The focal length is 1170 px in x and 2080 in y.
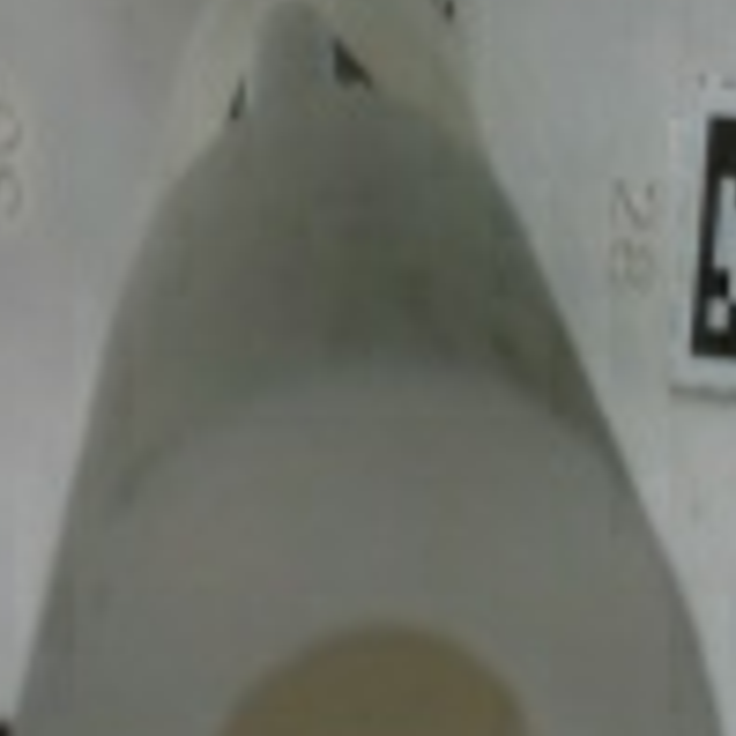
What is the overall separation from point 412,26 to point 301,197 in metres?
0.068

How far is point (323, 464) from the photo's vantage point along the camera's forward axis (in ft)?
0.210

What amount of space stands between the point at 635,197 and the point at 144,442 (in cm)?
10.3

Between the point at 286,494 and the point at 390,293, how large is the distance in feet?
0.035

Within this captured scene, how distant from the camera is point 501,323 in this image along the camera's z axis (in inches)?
2.81

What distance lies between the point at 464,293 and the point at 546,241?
0.087 metres

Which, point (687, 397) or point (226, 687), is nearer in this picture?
point (226, 687)

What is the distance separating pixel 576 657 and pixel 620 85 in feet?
0.317

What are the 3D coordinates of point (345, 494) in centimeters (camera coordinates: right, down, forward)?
(-0.1, 0.4, 6.4)

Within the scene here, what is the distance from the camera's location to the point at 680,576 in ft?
0.555

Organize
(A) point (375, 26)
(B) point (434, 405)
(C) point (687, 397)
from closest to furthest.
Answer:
(B) point (434, 405) → (A) point (375, 26) → (C) point (687, 397)

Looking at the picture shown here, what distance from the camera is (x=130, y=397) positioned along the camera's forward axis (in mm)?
75

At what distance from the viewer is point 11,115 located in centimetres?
15.2

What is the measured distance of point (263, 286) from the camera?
0.074 m

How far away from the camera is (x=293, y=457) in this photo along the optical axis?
0.064 meters

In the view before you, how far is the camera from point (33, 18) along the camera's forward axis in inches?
5.90

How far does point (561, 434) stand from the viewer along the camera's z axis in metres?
0.064

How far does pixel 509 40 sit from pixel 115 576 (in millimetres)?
98

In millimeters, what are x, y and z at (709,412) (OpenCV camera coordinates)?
(48, 4, 164)

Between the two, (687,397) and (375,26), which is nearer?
(375,26)

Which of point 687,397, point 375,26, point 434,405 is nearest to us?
point 434,405

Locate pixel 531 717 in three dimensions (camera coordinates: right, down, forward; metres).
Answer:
(0.009, 0.011, 0.066)

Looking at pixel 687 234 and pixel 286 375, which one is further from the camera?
pixel 687 234
